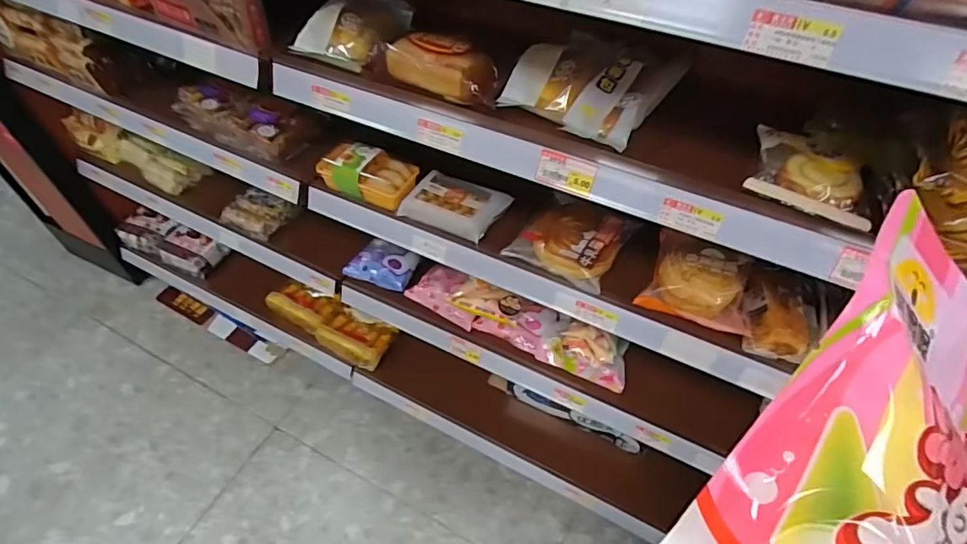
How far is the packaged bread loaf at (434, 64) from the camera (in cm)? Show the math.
Edge pixels: (385, 46), (496, 90)
Physical size ≈ 14.8 cm
Size in pixels = sqrt((496 - 385)^2 + (90 - 46)^2) = 119 px
Focal length ≈ 500 px
Distance from the camera = focal length * physical size / size in pixels = 500 * 14.8 / 119 = 62.2 cm
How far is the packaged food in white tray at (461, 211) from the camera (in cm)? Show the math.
Edge pixels: (396, 213), (512, 198)
Physical size ≈ 18.9 cm
Size in pixels = sqrt((512 - 396)^2 + (213 - 198)^2) = 117 px
Distance from the camera = focal length * physical size / size in pixels = 500 * 18.9 / 117 = 80.8 cm
